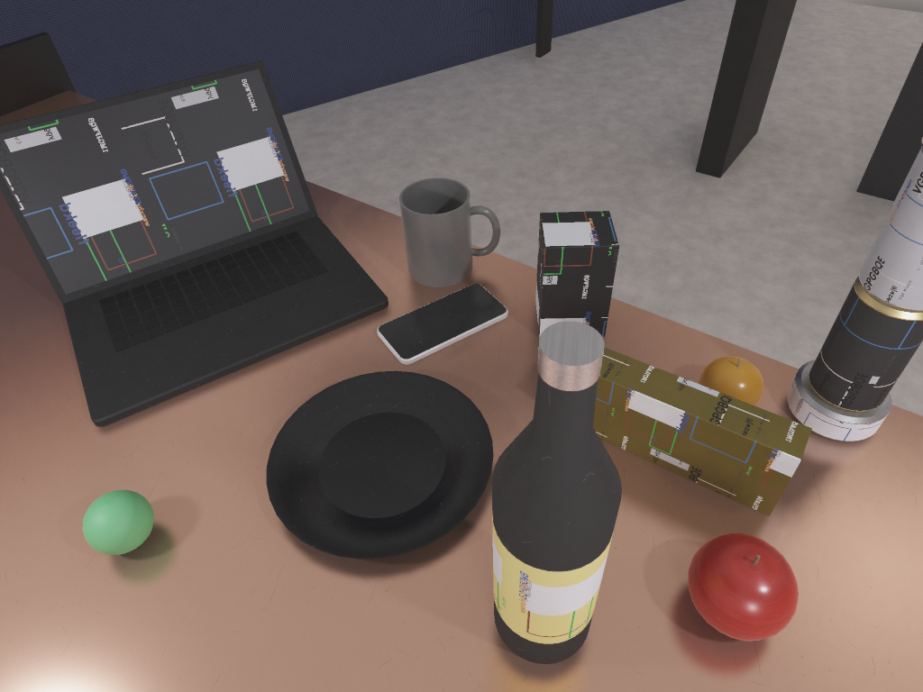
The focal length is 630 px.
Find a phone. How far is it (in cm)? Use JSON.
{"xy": [441, 323], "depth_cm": 74.3}
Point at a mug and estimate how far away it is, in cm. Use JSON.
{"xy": [441, 234], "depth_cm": 74.9}
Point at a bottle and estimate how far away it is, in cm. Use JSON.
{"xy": [554, 505], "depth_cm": 33.9}
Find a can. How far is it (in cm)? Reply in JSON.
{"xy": [865, 351], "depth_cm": 54.2}
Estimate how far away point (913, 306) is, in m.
0.500
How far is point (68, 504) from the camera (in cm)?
59.6
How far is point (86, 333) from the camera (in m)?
0.751
